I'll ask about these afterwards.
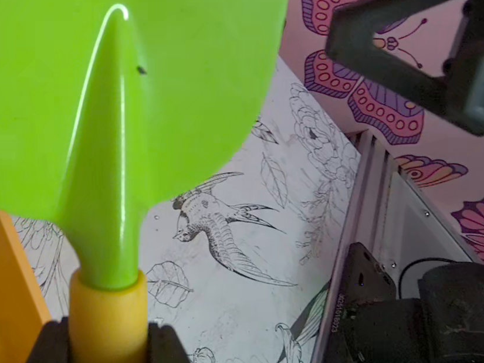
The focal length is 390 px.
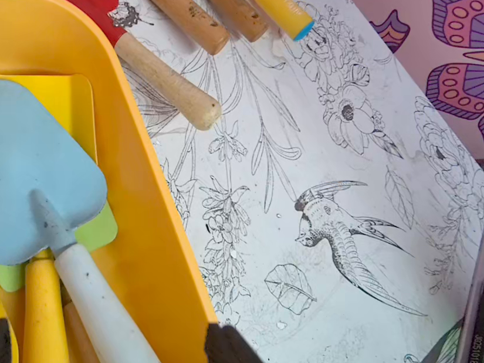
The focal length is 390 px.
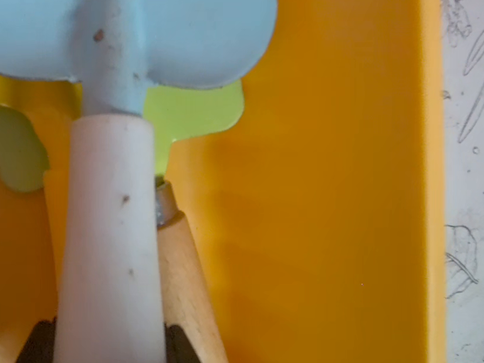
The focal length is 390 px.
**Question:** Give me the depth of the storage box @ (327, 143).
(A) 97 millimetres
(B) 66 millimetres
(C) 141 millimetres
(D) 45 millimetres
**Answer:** A

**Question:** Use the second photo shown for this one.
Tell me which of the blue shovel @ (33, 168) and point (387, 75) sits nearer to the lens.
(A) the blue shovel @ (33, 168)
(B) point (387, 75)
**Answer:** A

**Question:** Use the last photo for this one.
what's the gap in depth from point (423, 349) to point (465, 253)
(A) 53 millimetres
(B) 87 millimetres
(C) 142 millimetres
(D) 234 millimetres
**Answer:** C

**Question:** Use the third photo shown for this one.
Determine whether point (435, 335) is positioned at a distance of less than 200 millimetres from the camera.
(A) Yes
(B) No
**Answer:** A

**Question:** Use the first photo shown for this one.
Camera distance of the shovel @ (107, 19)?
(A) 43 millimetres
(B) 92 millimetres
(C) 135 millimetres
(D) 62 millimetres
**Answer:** D

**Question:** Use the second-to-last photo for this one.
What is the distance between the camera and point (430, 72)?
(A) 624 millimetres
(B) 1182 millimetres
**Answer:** A

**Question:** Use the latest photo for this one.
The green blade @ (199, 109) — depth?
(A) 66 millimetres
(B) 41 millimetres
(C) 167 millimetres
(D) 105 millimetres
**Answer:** D

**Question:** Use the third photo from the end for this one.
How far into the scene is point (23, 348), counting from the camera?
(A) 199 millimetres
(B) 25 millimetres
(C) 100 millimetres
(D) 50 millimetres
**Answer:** A

